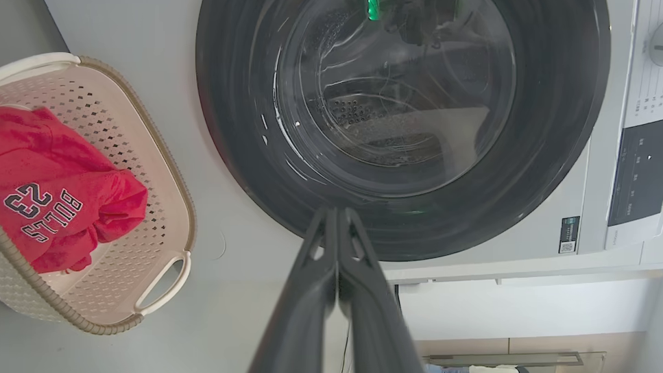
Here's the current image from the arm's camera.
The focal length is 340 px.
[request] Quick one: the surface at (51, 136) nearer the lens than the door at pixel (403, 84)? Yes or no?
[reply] Yes
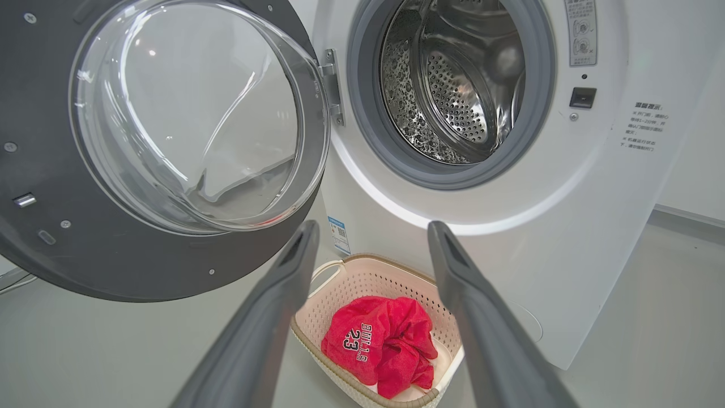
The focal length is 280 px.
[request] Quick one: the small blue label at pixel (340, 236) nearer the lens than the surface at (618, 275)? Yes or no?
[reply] No
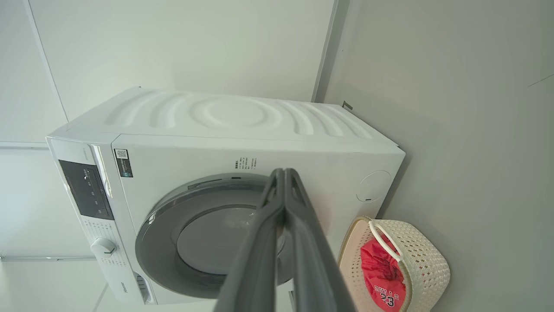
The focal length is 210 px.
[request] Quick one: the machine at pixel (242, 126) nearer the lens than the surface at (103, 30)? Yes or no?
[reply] Yes
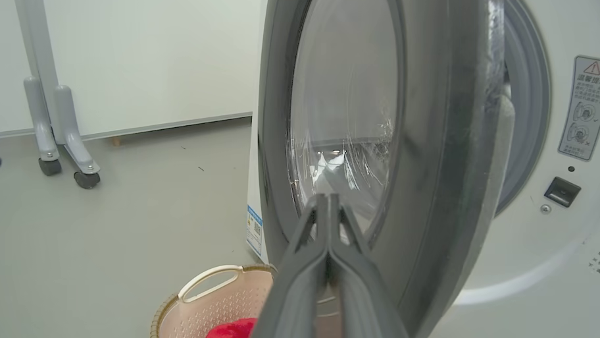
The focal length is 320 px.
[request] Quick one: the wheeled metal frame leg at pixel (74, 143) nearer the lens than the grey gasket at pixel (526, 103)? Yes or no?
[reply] No
